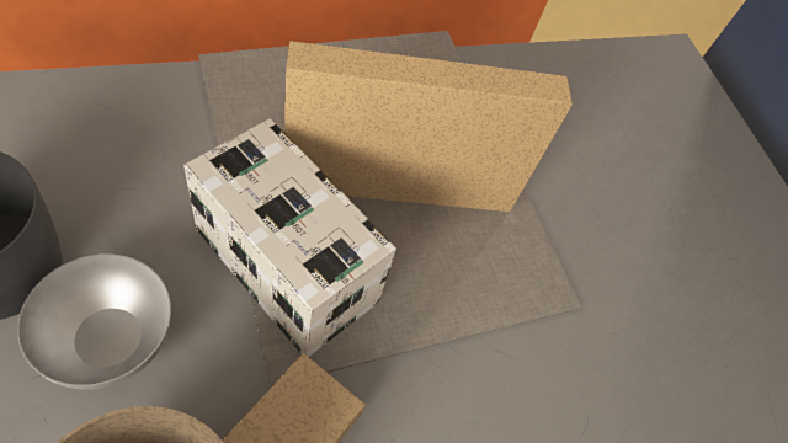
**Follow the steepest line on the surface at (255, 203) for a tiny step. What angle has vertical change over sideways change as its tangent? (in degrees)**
Approx. 0°.

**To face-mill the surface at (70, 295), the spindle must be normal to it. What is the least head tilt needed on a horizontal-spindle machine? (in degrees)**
Approx. 40°.

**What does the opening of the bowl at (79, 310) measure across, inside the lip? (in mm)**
Approx. 102 mm.

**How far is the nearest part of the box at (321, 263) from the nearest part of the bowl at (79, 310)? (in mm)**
Approx. 55 mm.

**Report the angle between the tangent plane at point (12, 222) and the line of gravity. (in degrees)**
Approx. 89°.

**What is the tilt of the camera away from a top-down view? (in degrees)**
Approx. 33°.

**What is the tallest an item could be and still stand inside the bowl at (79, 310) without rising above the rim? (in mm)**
Approx. 41 mm.

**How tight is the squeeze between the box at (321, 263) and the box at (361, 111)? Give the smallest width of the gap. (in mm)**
Approx. 7 mm.

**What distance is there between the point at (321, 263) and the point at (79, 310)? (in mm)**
Approx. 207 mm.

